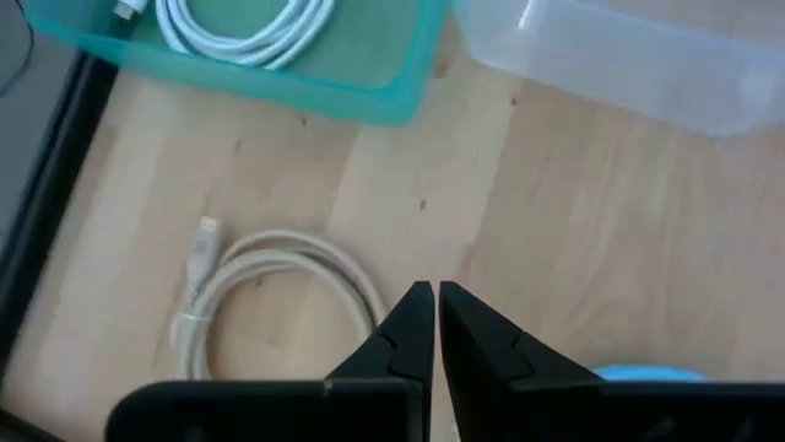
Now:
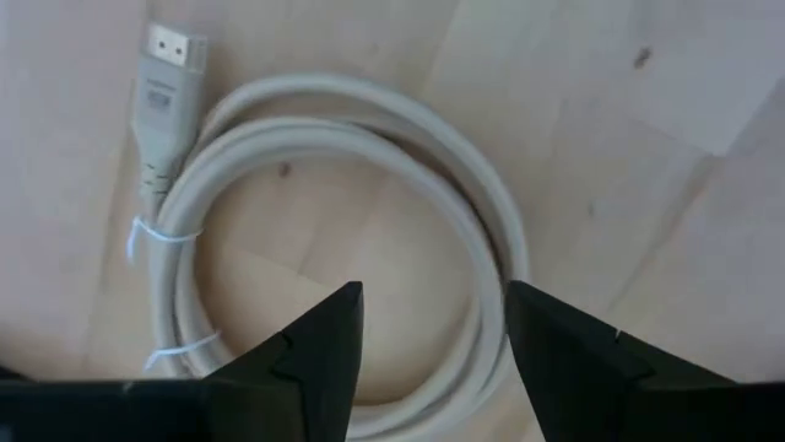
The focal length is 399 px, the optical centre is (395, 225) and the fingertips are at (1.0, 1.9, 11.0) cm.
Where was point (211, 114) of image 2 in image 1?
[224, 254]
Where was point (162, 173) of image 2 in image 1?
[197, 286]
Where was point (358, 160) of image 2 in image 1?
[297, 271]
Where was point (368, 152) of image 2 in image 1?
[304, 264]
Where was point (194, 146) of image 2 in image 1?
[215, 269]
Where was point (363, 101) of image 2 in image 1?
[300, 240]
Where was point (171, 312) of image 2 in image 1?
[190, 366]
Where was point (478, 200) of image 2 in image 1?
[359, 289]
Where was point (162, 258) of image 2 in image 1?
[191, 330]
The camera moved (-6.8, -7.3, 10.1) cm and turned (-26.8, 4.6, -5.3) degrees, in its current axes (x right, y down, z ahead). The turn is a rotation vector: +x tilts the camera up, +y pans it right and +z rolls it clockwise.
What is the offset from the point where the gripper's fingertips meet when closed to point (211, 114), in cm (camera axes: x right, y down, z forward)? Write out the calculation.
In image 1: (224, 254)
Lens distortion: small
Corrected for the turn = (224, 254) rotated by (26.8, -4.6, 5.3) degrees = (173, 35)
Parallax in y = 35 - 114 = -79 px
Pixels from centre = 35 - 225 = -190 px
Depth = (focal length * move down - pixels from centre * move ahead) / parallax = (399 * (-7.3) - (-190) * 10.1) / (-79) = (-2912.7 - (-1919)) / (-79) = -993.7 / (-79) = 12.6 cm
Right of the camera = (x - centre x) * depth / focal length = (211 - 395) * 12.6 / 399 = -5.8 cm
Down from the camera = (y - centre y) * depth / focal length = (114 - 225) * 12.6 / 399 = -3.5 cm
From the fingertips = (right, down, depth) - fingertips = (-5.8, -3.5, 12.6) - (1.0, 1.9, 11.0) = (-6.8, -5.4, 1.6) cm
Between the fingers? no
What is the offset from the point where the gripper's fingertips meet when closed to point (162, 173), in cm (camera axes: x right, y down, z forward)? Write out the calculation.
In image 1: (197, 286)
Lens distortion: small
Corrected for the turn = (197, 286) rotated by (26.8, -4.6, 5.3) degrees = (147, 70)
Parallax in y = 70 - 173 = -103 px
Pixels from centre = 70 - 225 = -155 px
Depth = (focal length * move down - pixels from centre * move ahead) / parallax = (399 * (-7.3) - (-155) * 10.1) / (-103) = (-2912.7 - (-1565.5)) / (-103) = -1347.2 / (-103) = 13.1 cm
Right of the camera = (x - centre x) * depth / focal length = (162 - 395) * 13.1 / 399 = -7.6 cm
Down from the camera = (y - centre y) * depth / focal length = (173 - 225) * 13.1 / 399 = -1.7 cm
From the fingertips = (right, down, depth) - fingertips = (-7.6, -1.7, 13.1) - (1.0, 1.9, 11.0) = (-8.6, -3.6, 2.1) cm
Between the fingers? no
